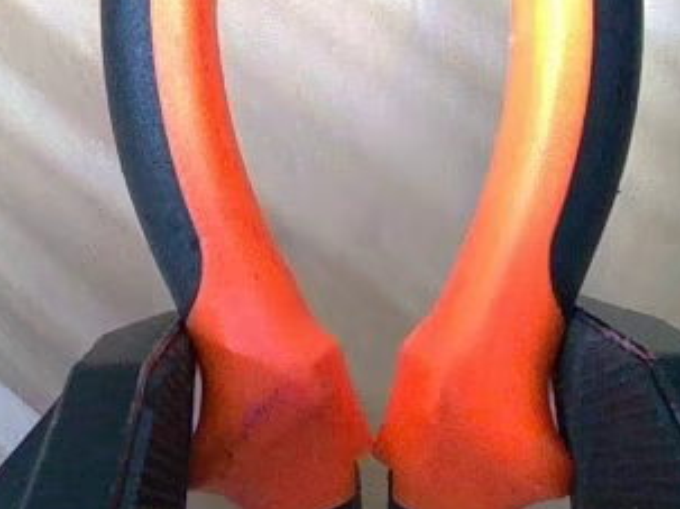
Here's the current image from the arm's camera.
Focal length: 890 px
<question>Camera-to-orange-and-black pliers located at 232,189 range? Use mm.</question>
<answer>Roughly 86mm from the viewpoint.</answer>
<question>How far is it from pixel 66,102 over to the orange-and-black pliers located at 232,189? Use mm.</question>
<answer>About 91mm, straight-line.</answer>
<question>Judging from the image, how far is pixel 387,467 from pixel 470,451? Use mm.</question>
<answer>They're about 13mm apart.</answer>
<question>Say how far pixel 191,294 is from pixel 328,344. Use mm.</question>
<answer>14mm or so.</answer>
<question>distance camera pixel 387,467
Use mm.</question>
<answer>Approximately 98mm.</answer>
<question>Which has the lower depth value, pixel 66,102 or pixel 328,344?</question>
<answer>Pixel 328,344 is in front.</answer>
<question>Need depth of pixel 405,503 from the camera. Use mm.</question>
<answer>Approximately 90mm.</answer>
